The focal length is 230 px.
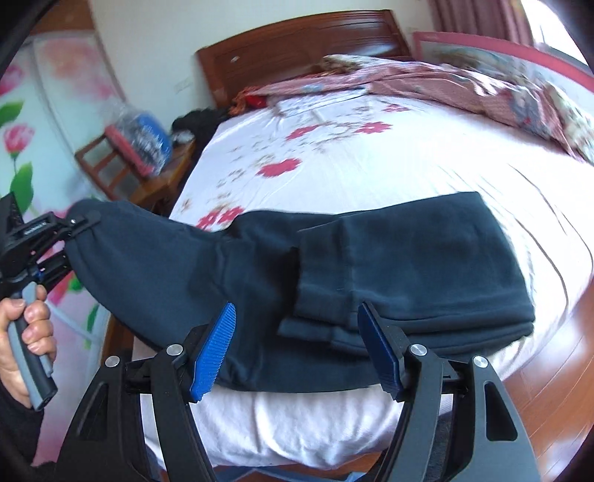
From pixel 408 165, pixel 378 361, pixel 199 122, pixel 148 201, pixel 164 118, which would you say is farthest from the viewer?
pixel 164 118

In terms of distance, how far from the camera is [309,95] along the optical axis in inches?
40.00

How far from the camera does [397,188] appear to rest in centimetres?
35.6

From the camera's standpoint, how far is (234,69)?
4.477 ft

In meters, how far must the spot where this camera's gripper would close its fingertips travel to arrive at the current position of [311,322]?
0.10

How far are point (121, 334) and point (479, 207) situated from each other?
60.54 inches

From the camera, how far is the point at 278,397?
0.673 ft

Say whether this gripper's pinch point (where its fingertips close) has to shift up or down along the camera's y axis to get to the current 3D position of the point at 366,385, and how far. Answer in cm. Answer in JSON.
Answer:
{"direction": "down", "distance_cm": 9.2}

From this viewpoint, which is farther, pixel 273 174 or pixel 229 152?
pixel 229 152

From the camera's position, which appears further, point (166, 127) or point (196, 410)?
point (166, 127)

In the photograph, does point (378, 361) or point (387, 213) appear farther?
point (387, 213)

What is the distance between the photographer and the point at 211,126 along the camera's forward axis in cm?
127.7

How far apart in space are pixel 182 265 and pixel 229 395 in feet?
0.59

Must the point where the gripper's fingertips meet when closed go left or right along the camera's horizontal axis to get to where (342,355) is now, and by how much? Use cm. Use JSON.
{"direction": "right", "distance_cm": 4.3}

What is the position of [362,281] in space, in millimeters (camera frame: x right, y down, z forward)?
(71, 36, 241)

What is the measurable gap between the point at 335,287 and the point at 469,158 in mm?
426

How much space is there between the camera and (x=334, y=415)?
0.18 metres

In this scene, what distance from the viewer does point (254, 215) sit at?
32.9 cm

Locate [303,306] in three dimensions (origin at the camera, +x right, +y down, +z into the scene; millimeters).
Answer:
(6, 58, 226)

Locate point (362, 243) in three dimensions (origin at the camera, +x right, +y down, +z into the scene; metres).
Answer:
(0.073, -0.006, 0.252)

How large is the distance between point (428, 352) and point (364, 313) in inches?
1.51

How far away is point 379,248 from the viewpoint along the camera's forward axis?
24.9 centimetres

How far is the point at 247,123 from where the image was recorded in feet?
3.30

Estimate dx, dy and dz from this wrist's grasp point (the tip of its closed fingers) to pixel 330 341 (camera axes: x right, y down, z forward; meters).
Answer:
(0.031, 0.053, 0.077)

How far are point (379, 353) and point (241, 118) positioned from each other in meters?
1.41

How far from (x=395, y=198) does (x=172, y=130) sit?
6.133 ft

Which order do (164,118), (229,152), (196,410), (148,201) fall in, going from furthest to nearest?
(164,118), (148,201), (229,152), (196,410)
